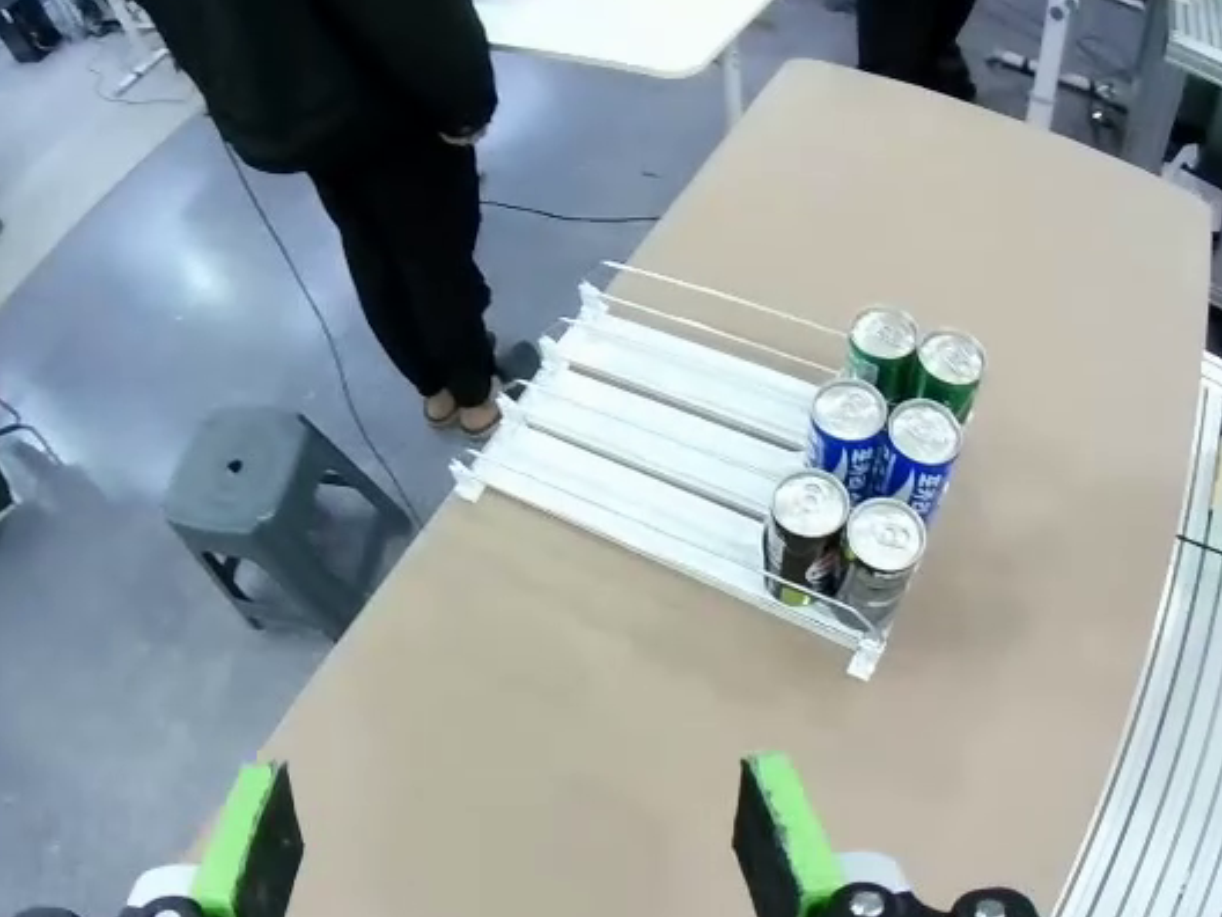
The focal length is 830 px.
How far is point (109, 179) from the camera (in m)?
2.948
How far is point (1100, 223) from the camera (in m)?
0.733
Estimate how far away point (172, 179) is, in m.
2.796
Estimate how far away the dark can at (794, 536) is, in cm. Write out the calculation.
Actual size ≈ 5.0 cm
Endpoints: (764, 532), (838, 542)
Apparent size = sqrt((838 - 764)^2 + (542 - 532)^2) = 75 px
Depth = focal length * actual size / apparent size = 830 * 5.0 / 75 = 55.3 cm
